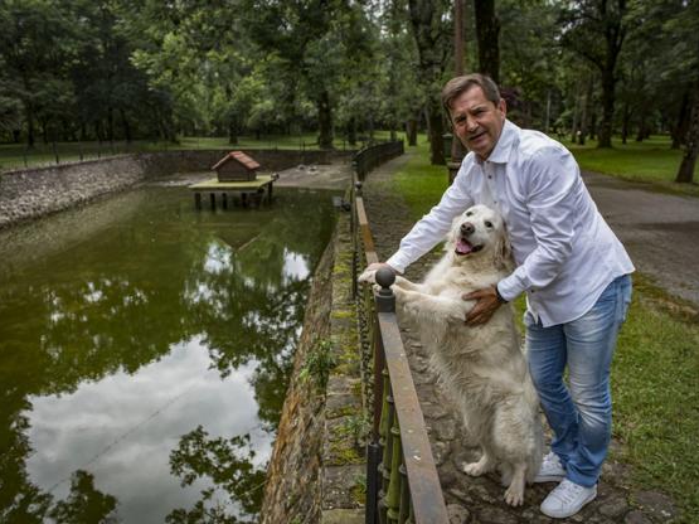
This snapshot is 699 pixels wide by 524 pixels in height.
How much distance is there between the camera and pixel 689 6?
1833cm

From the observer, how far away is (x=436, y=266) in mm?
3220

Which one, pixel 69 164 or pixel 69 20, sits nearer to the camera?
pixel 69 164

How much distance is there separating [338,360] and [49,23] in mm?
42723

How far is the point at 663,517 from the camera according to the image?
10.9 feet

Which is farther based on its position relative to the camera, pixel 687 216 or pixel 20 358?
pixel 687 216

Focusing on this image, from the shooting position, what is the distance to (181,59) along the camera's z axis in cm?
1408

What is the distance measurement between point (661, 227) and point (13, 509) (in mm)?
13884

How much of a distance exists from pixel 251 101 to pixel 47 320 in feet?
156

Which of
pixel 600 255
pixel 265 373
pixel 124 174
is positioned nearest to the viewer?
pixel 600 255

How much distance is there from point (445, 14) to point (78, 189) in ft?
71.1

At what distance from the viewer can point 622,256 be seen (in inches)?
104

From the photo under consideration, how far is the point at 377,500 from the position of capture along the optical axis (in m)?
2.58

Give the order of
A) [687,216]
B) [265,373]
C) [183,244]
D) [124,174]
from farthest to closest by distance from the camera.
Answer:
[124,174] > [183,244] > [687,216] > [265,373]

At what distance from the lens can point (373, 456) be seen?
2529 mm

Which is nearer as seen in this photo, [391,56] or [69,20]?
[391,56]

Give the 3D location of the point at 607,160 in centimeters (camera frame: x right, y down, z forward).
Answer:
(1453, -571, 2954)

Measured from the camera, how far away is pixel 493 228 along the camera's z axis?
2827 millimetres

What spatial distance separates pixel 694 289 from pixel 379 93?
35.2 metres

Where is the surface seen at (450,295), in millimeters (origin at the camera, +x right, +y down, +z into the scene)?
(559, 185, 2915)

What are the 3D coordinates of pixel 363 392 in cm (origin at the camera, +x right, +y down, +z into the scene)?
(12, 112, 452)

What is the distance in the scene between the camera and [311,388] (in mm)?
6102

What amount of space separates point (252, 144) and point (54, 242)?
129 feet
